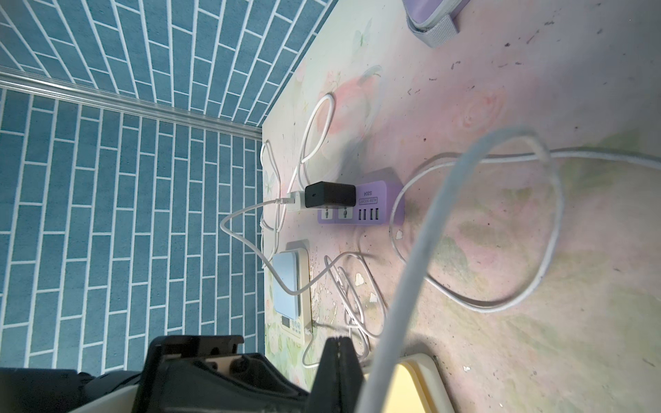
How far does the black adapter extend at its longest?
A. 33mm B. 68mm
B. 68mm
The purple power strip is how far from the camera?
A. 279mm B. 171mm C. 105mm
A. 279mm
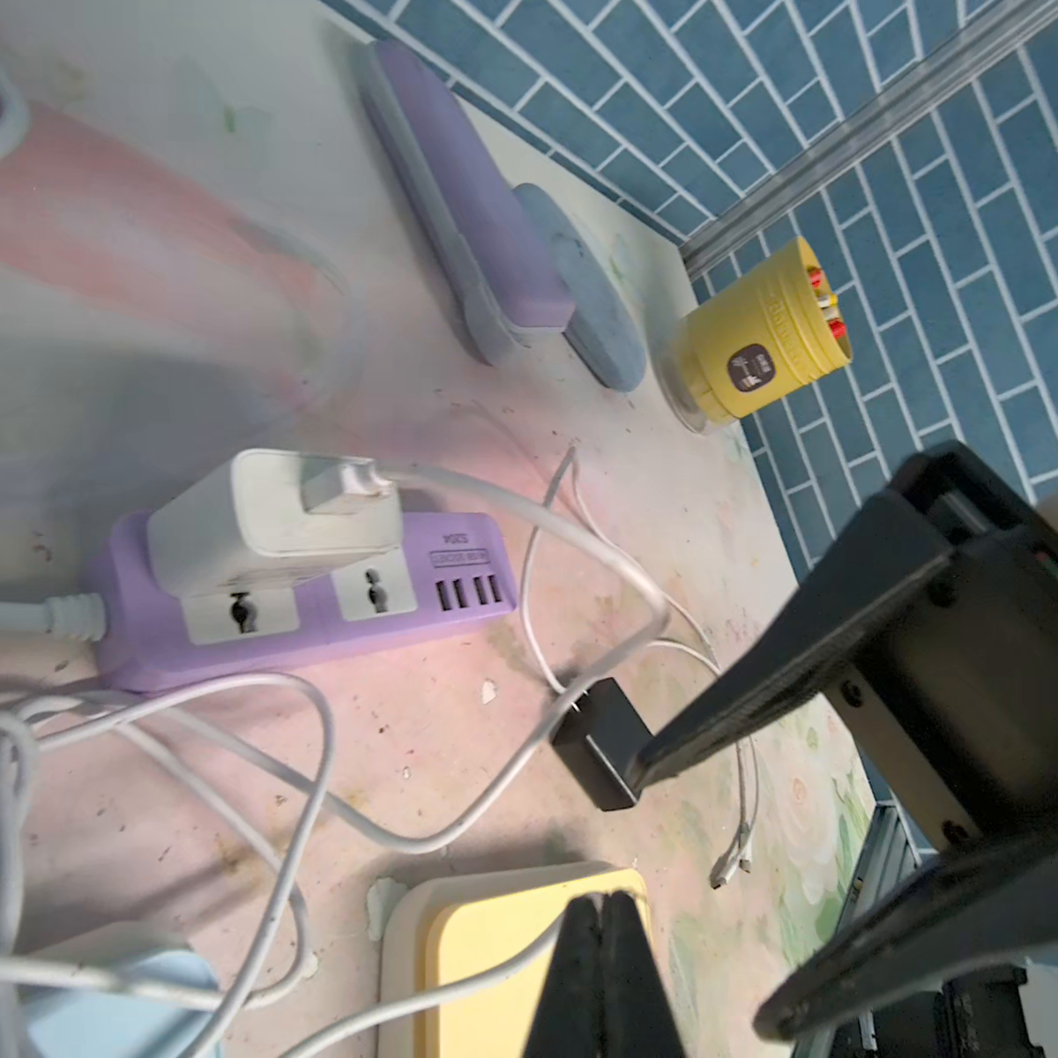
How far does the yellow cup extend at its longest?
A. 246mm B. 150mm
B. 150mm
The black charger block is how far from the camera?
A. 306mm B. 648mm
A. 306mm
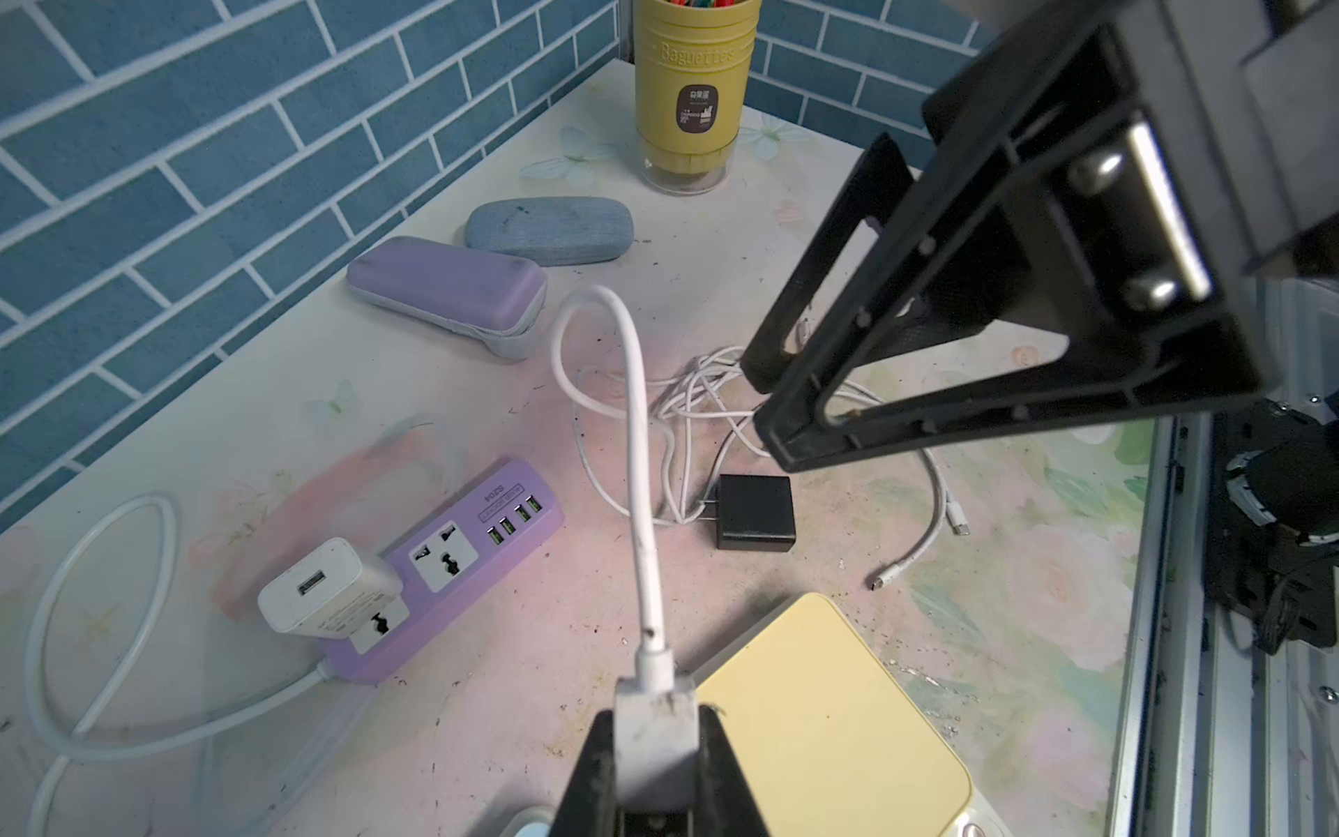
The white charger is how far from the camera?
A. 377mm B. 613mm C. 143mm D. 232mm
D. 232mm
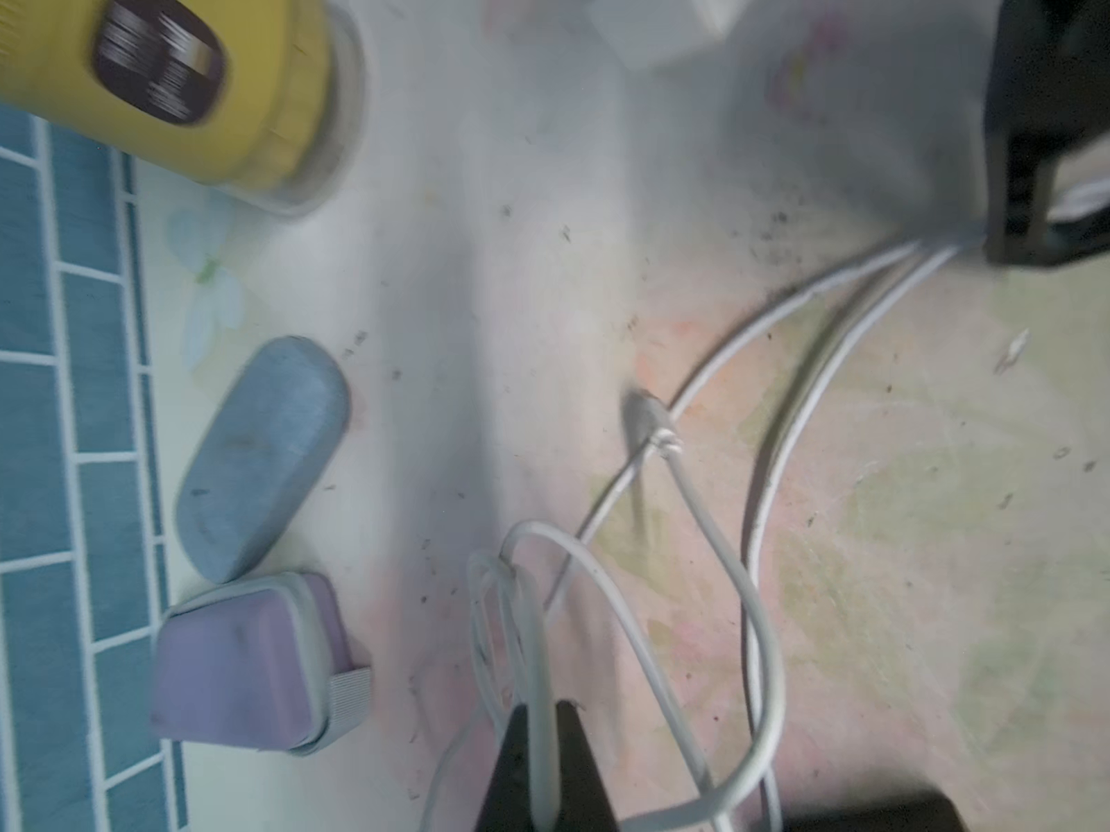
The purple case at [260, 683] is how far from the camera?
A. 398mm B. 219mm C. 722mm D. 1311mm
B. 219mm
